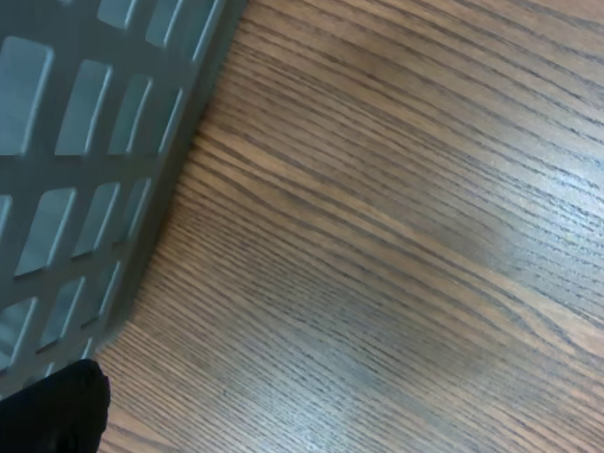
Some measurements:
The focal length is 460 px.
The forward distance from the fingertips along the approach axis to the grey basket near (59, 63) is 41 mm.
The lateral move that lines the hand up with the grey basket is 67 mm to the left.
Looking through the wrist camera, the vertical separation between the gripper's forward line and the grey basket is 60 mm up.
